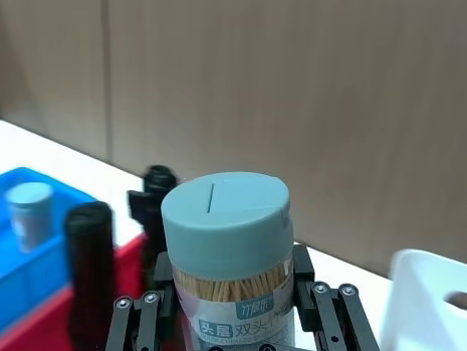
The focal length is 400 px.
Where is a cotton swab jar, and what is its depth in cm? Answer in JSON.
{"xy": [227, 219], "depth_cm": 12.2}
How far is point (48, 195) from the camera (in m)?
0.48
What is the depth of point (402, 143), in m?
0.46
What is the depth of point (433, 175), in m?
0.45
